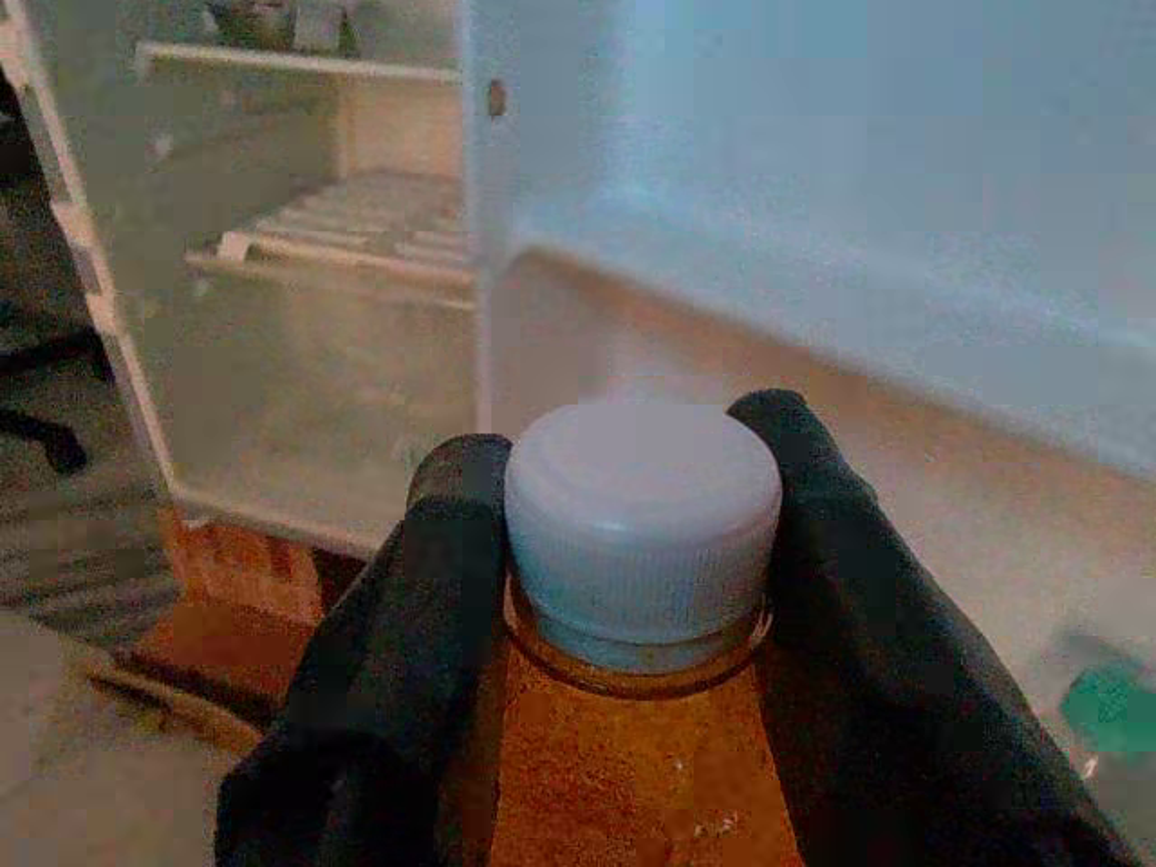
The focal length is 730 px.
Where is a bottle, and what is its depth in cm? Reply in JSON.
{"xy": [638, 759], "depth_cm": 8.1}
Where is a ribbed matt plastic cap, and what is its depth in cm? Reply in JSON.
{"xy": [642, 524], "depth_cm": 6.7}
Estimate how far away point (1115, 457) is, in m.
0.177
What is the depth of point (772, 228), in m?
0.292
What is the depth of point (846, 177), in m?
0.264
